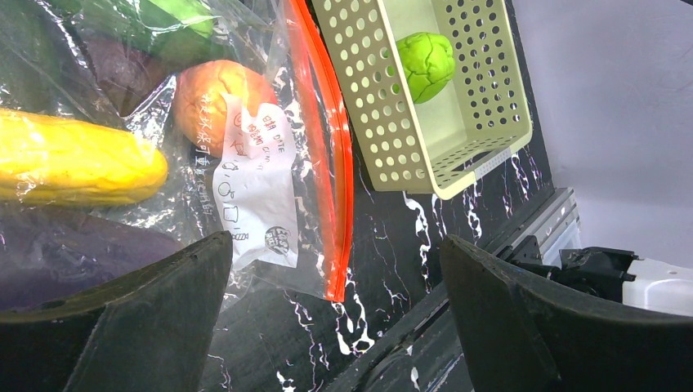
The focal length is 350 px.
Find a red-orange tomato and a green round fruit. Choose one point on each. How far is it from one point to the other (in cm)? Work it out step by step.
Red-orange tomato: pixel (217, 77), depth ≈ 21.3 cm
Green round fruit: pixel (424, 48), depth ≈ 33.1 cm
Difference in the image plane ≈ 16.8 cm
Depth difference = 33.1 - 21.3 = 11.8 cm
Total distance = √(difference in the image plane² + depth difference²) = √(16.8² + 11.8²) = 20.5 cm
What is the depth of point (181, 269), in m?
0.10
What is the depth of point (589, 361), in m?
0.06
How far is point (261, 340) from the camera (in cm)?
28.2
